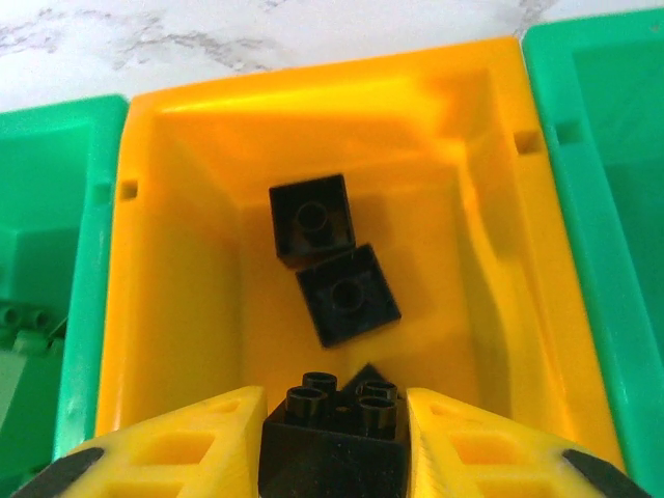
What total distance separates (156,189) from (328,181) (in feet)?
0.227

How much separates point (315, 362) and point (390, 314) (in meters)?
0.041

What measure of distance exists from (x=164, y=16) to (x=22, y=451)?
23.0cm

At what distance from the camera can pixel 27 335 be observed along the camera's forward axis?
0.147m

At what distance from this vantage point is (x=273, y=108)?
0.407 feet

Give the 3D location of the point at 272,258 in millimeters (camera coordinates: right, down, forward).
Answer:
(-27, 3, 184)

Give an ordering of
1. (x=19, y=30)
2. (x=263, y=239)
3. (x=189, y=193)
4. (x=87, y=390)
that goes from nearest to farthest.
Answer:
(x=87, y=390)
(x=189, y=193)
(x=263, y=239)
(x=19, y=30)

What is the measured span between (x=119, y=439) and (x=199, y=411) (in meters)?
0.014

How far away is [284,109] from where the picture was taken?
0.125 meters

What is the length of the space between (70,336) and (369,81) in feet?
0.359

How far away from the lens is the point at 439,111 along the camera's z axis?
0.130 m

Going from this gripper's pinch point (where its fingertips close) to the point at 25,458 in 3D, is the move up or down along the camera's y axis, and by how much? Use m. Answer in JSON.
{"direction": "down", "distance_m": 0.033}

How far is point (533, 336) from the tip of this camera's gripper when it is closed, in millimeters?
55

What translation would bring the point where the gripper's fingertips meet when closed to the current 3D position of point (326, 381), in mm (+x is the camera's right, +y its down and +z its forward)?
(-2, -2, 15)

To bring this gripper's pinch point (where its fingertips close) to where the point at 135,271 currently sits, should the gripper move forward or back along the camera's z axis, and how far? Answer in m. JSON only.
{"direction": "forward", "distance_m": 0.018}

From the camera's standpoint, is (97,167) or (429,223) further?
(429,223)

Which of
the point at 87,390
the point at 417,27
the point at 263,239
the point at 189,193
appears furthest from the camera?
the point at 417,27

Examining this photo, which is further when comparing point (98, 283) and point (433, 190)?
point (433, 190)

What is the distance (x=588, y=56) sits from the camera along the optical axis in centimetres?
11.1

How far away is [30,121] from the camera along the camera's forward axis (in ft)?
0.430

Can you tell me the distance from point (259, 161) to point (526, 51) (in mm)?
93

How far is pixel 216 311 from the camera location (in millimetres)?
154

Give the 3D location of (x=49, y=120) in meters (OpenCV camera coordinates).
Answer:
(-0.091, -0.042, 0.130)

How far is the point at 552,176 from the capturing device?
104 mm

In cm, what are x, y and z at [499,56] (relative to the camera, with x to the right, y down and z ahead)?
(4.7, -5.5, 11.4)

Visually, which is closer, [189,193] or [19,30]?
[189,193]

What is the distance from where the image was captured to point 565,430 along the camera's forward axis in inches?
3.55
